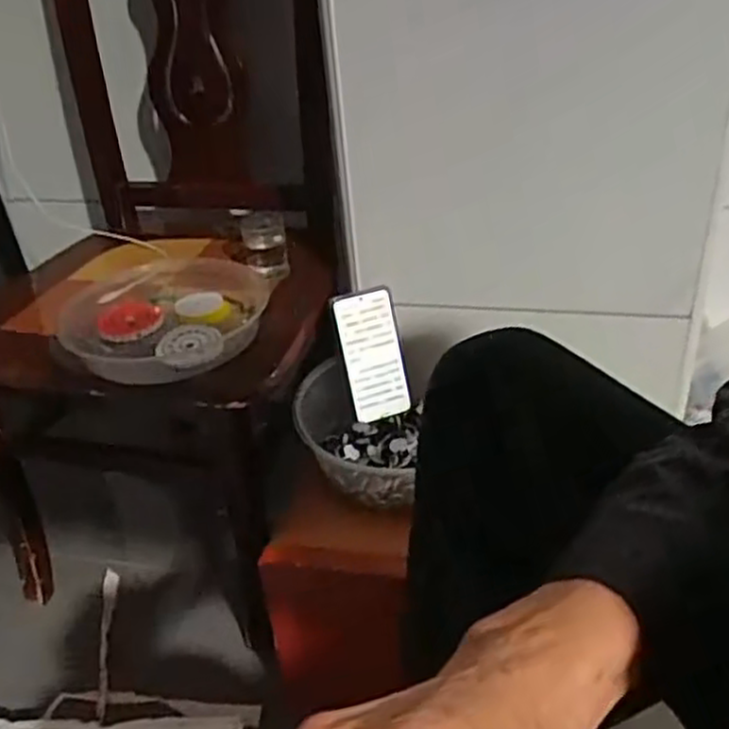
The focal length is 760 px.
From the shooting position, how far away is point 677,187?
775 millimetres

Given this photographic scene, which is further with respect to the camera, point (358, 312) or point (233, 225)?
point (233, 225)

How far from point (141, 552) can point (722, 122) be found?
927 mm

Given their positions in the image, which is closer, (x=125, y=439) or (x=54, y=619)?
(x=125, y=439)

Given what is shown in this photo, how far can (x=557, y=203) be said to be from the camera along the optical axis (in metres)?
0.793

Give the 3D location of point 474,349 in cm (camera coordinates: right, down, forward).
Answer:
(8.4, -1.1, 58.0)

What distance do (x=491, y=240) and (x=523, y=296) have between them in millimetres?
76

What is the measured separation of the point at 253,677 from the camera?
100.8 centimetres

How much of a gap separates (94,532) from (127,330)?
368 millimetres

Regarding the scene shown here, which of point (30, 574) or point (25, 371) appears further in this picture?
point (30, 574)

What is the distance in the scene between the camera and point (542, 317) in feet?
2.842

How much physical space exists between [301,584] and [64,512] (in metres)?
0.426

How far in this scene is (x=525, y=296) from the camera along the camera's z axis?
85.7cm

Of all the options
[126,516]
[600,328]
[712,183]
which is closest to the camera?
[712,183]

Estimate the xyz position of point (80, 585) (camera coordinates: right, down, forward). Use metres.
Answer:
(-0.411, 0.321, 1.107)

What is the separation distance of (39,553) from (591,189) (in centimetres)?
86.1

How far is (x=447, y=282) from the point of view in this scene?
88.3 centimetres

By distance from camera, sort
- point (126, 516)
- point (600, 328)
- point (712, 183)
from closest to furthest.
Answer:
point (712, 183)
point (600, 328)
point (126, 516)

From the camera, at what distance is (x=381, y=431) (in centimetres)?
88.3

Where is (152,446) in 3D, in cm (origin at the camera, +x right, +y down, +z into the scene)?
(-25.7, 9.9, 92.3)

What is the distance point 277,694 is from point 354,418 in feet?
1.273

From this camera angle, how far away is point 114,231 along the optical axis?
42.13 inches

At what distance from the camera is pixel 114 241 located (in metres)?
1.053
